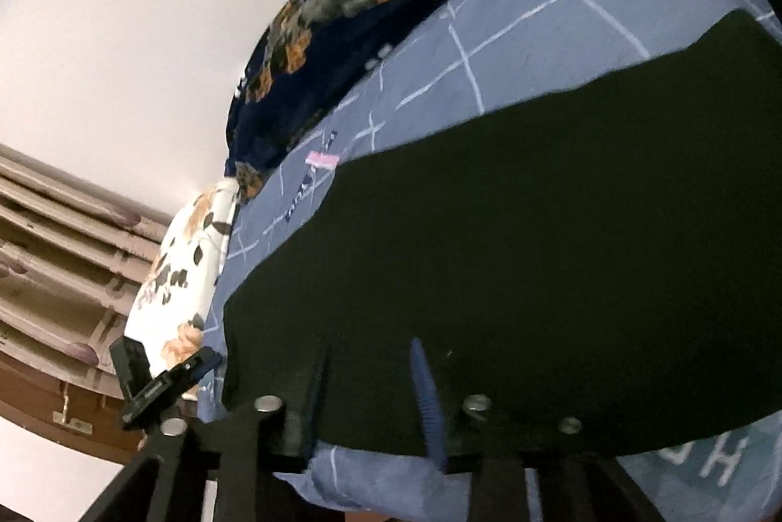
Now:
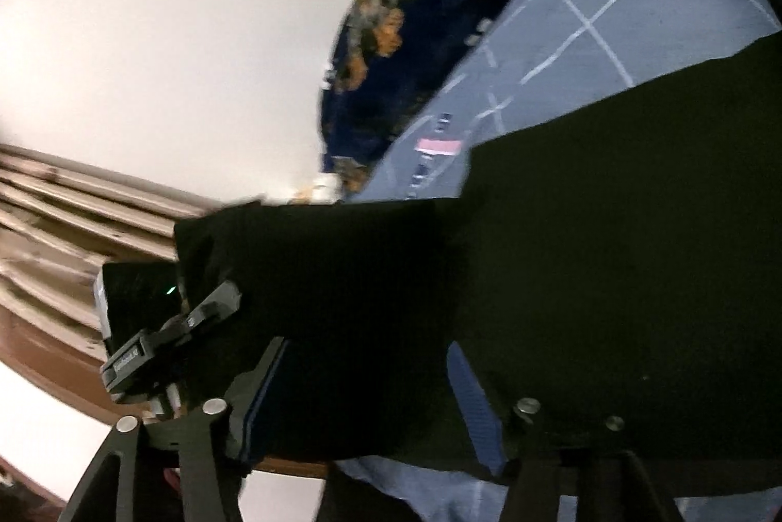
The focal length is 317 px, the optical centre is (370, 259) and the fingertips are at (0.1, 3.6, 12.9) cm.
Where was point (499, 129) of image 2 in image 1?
[370, 148]
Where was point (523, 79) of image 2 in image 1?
[398, 104]
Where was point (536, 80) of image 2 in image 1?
[408, 106]
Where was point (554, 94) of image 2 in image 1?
[419, 119]
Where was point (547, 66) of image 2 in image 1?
[421, 94]
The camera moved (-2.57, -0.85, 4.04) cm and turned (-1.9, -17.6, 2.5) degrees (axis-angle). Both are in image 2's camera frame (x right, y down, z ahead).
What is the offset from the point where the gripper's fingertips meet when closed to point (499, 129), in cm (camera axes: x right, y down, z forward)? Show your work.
Match in image 1: (370, 148)
Lens distortion: too large to triangulate
Estimated depth: about 23.5 cm
Right of the camera: about 10.9 cm
Down from the camera: about -10.9 cm
From the fingertips = (right, down, depth) - fingertips = (10.9, -10.9, 23.5) - (0.1, 3.6, 12.9) = (10.8, -14.5, 10.6) cm
Between the fingers? no
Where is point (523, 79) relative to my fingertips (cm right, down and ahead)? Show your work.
Match in image 1: (398, 104)
Lens distortion: too large to triangulate
Estimated depth: about 21.2 cm
Right of the camera: about 12.9 cm
Down from the camera: about -15.1 cm
From the fingertips = (right, down, depth) - fingertips = (12.9, -15.1, 21.2) - (0.1, 3.6, 12.9) = (12.8, -18.7, 8.3) cm
Between the fingers? no
